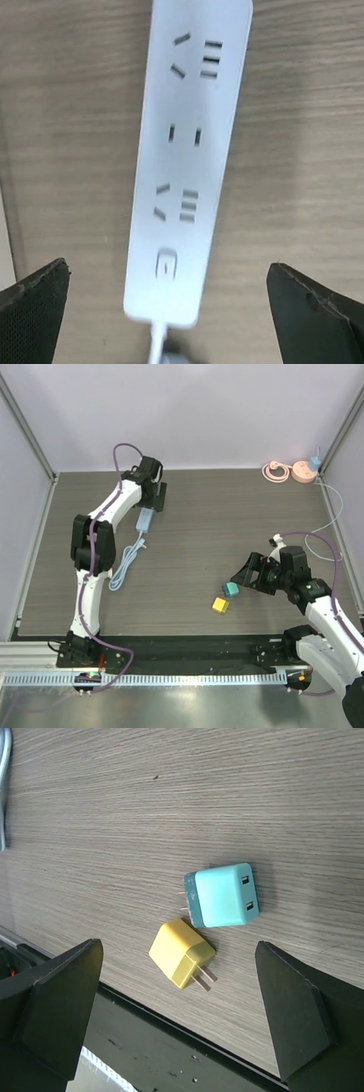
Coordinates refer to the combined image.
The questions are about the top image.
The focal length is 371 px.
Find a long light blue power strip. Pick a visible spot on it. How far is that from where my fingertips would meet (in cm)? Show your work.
Where the fingertips would meet: pixel (171, 268), depth ≈ 14.9 cm
Long light blue power strip: pixel (188, 155), depth ≈ 18.5 cm
Forward = object depth − fingertip depth = 18.5 − 14.9 = 3.6 cm
Right of the fingertips ≈ 0.8 cm
Down from the fingertips ≈ -5.2 cm
Total distance = √(forward² + right² + down²) = √(3.6² + 0.8² + (-5.2)²) = 6.4 cm
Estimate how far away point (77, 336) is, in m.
0.26
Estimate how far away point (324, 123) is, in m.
0.20
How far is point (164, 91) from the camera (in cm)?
17.5
